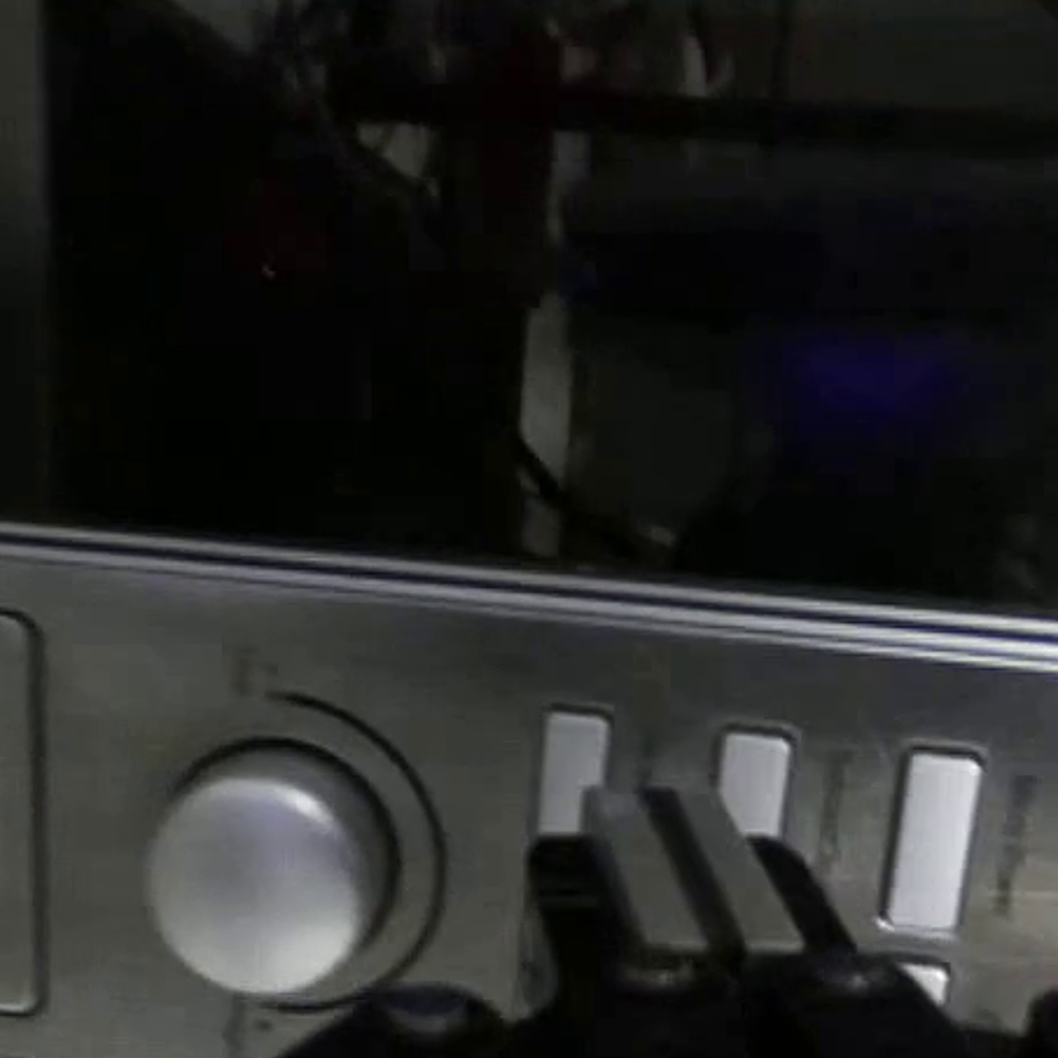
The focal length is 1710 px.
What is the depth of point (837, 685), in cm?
20.8
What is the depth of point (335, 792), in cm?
22.0
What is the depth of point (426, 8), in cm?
20.0
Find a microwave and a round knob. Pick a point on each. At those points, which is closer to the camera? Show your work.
Microwave: at (979, 358), depth: about 19.5 cm
Round knob: at (272, 844), depth: about 22.0 cm
Comparison: 19.5 < 22.0
Answer: microwave
